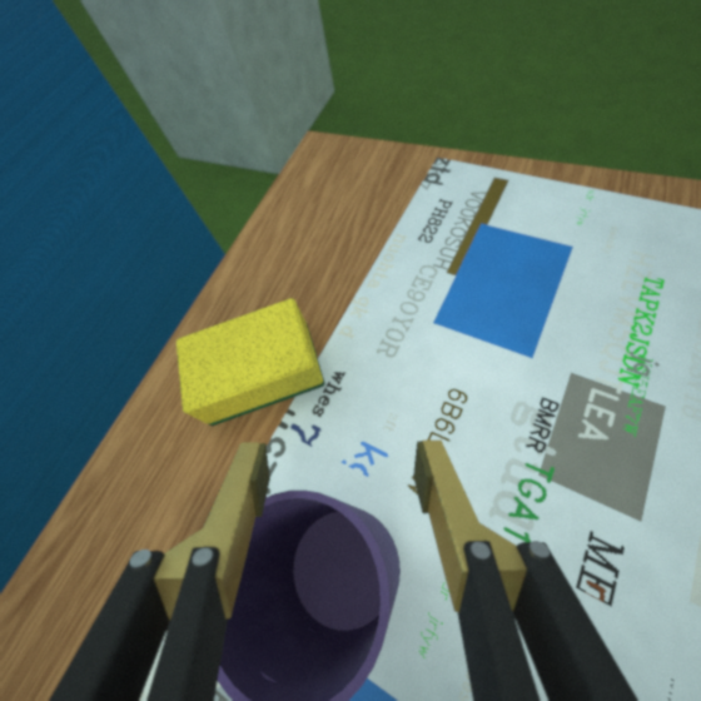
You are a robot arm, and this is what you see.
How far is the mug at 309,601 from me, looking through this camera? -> The depth is 21 cm.
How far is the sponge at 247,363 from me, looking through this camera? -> The depth is 25 cm.
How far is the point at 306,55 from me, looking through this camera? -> The depth is 158 cm.
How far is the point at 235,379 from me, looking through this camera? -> The depth is 25 cm.
